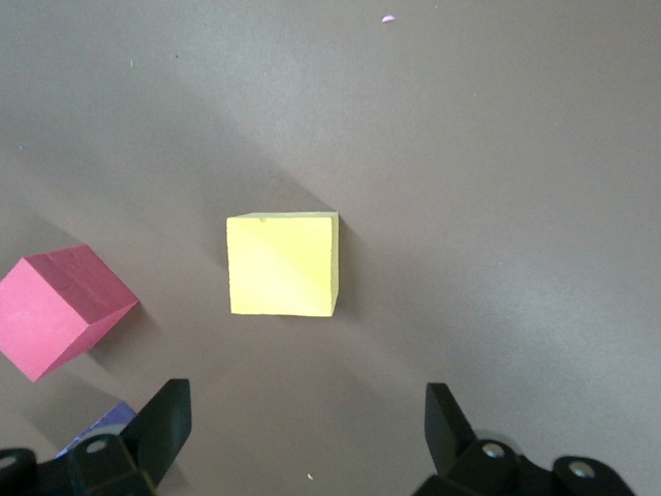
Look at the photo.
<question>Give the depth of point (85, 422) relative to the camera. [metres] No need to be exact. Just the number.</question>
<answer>0.33</answer>
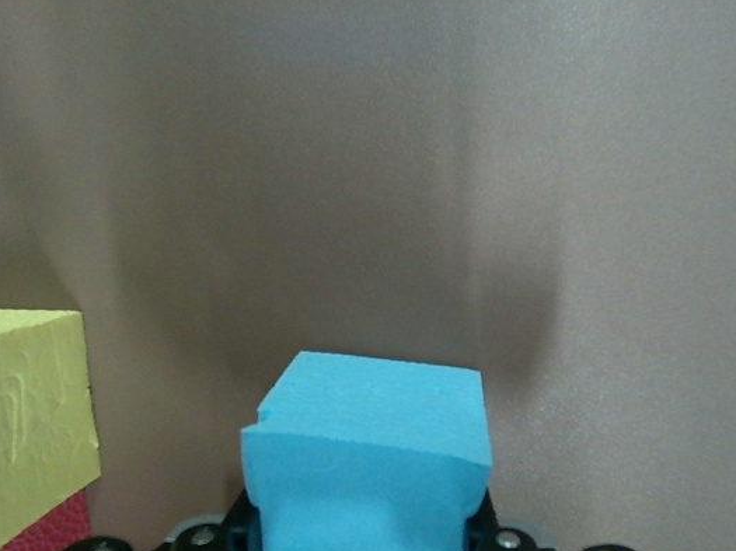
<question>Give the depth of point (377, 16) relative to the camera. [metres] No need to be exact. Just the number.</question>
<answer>0.17</answer>
